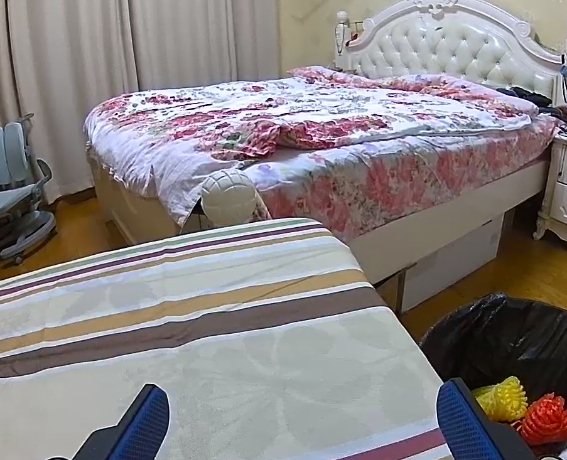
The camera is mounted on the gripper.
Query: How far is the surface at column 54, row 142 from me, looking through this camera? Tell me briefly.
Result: It's about 2.39 meters away.
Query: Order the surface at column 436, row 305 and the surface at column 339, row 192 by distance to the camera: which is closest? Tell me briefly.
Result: The surface at column 339, row 192 is closer to the camera.
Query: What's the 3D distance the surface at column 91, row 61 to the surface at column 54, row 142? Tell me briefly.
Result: I'd say 0.63 meters.
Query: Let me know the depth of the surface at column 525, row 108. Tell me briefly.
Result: Approximately 1.37 meters.
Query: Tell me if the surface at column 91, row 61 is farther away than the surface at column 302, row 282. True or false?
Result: true
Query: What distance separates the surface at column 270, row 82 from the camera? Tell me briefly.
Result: Somewhere near 2.42 meters.
